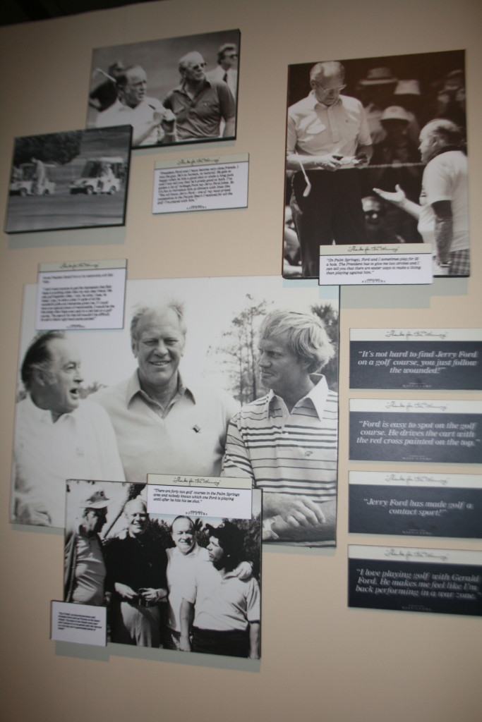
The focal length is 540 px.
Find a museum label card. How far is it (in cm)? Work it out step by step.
Location: (375, 264)
Edge pixels: (320, 266), (430, 262)
Size in the image = sqrt((430 - 320)**2 + (266 - 262)**2) = 110 px
True size ~ 24.9 cm
Depth = focal length * true size / size in the image = 540 * 24.9 / 110 = 122.2 cm
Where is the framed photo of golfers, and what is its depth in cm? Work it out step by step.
Location: (377, 160)
Edge pixels: (359, 281), (392, 56)
Size in the image = sqrt((392 - 359)**2 + (281 - 56)**2) = 227 px
True size ~ 52.9 cm
Depth = focal length * true size / size in the image = 540 * 52.9 / 227 = 125.8 cm
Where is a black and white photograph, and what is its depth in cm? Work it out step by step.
Location: (188, 398)
Edge pixels: (18, 407), (336, 392)
Size in the image = sqrt((336 - 18)**2 + (407 - 392)**2) = 318 px
True size ~ 74.8 cm
Depth = focal length * true size / size in the image = 540 * 74.8 / 318 = 127.0 cm
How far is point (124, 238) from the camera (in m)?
1.370
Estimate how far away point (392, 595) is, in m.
1.160
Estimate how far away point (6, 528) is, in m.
1.339
